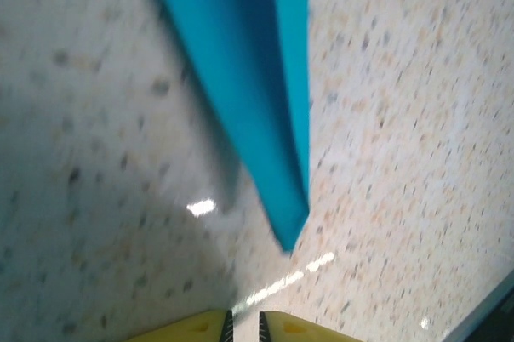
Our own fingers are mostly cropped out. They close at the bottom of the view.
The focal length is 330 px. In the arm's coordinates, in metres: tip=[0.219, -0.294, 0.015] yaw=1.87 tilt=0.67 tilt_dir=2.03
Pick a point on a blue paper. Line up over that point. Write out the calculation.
Blue paper: pixel (246, 47)
Going straight down, the gripper lands at: (236, 316)
Offset right in the image ≈ -0.004 m
Offset up in the image ≈ 0.070 m
Image right, in the arm's axes = (cos(yaw), sin(yaw)) = (cos(1.87), sin(1.87)) = (-0.295, 0.956)
Image up, in the arm's axes = (-sin(yaw), cos(yaw)) = (-0.956, -0.295)
Move = offset right × image right + offset up × image up = -0.004 × (-0.295, 0.956) + 0.070 × (-0.956, -0.295) = (-0.066, -0.024) m
Goal = tip + move = (0.219, -0.294) + (-0.066, -0.024) = (0.153, -0.318) m
Length of the move = √((-0.066)² + (-0.024)²) = 0.070 m
Lined up before the move (within 0.02 m)? 0.070 ≥ 0.02, so no
